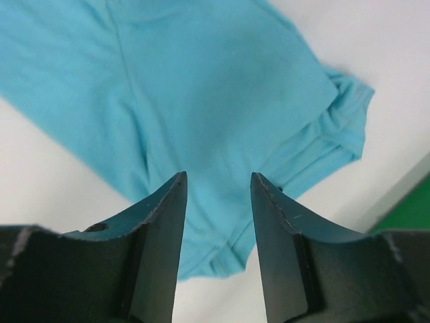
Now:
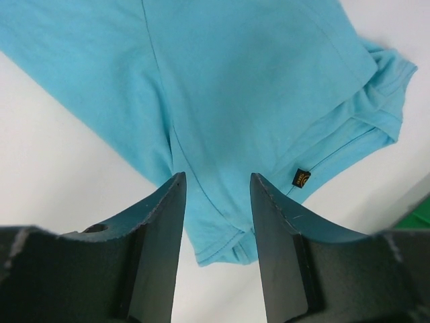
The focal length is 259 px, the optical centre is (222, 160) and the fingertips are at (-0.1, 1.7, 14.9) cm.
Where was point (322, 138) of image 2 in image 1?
[292, 156]
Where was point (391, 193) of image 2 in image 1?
[360, 205]
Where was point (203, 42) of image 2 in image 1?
[177, 71]
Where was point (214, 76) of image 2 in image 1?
[187, 102]
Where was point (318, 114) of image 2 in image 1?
[287, 134]
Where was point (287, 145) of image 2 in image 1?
[259, 163]
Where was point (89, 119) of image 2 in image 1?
[69, 144]
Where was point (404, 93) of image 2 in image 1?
[365, 114]
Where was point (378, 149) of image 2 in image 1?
[345, 165]
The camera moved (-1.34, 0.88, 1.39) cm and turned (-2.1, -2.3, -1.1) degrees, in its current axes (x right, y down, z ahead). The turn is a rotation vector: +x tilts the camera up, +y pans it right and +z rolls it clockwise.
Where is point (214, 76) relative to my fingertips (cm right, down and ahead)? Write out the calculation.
Same point in image 1: (187, 102)
Lens distortion: small
With the camera's turn undone = (187, 102) rotated by (2.1, 2.3, 1.1) degrees = (198, 92)
Disparity in x = 198 − 214 = -16 px
Pixels from centre = 198 − 222 = -24 px
Depth = (focal length × move right − pixels from centre × move ahead) / disparity = (259 × (-1.34) − (-24) × 1.39) / (-16) = (-347.06 − (-33.36)) / (-16) = -313.7 / (-16) = 19.6 cm
Right of the camera = (x − centre x) × depth / focal length = (214 − 222) × 19.6 / 259 = -0.6 cm
Down from the camera = (y − centre y) × depth / focal length = (76 − 160) × 19.6 / 259 = -6.4 cm
From the fingertips = (right, down, depth) − fingertips = (-0.6, -6.4, 19.6) − (-0.1, 1.7, 14.9) = (-0.5, -8.1, 4.7) cm
Between the fingers? no
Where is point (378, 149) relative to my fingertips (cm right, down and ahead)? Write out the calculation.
Same point in image 1: (345, 165)
Lens distortion: small, but the shift is too small to rely on once the turn is undone
Depth by eye ≈ 25.7 cm
Right of the camera ≈ 15.7 cm
Down from the camera ≈ -1.1 cm
From the fingertips = (right, down, depth) − fingertips = (15.7, -1.1, 25.7) − (-0.1, 1.7, 14.9) = (15.8, -2.8, 10.8) cm
Between the fingers? no
